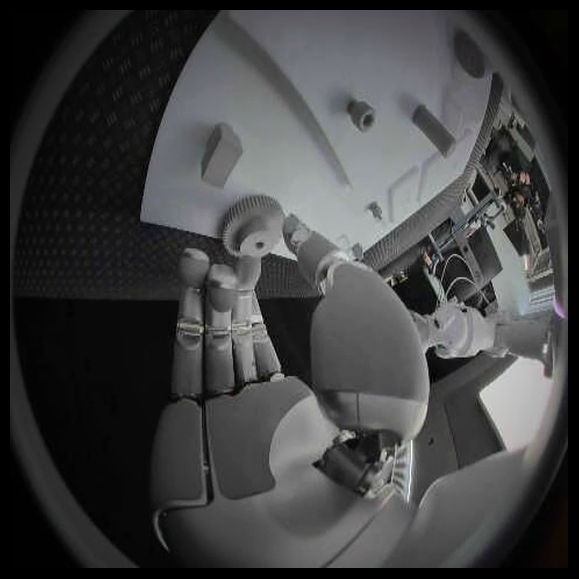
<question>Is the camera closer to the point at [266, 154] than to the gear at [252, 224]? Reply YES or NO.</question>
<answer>YES</answer>
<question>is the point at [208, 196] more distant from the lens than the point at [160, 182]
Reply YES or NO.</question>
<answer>YES</answer>
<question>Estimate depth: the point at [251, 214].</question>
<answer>11.7 centimetres</answer>
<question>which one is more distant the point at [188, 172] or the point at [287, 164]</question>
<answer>The point at [287, 164]</answer>
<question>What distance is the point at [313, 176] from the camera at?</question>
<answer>12.3 centimetres</answer>
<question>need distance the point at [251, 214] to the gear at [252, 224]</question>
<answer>0.7 centimetres</answer>
